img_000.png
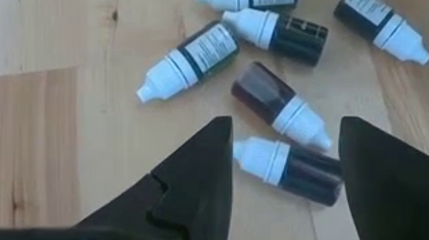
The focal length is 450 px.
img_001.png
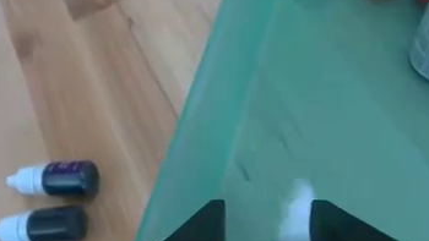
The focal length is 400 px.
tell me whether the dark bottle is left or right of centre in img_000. right
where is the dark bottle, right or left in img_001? left
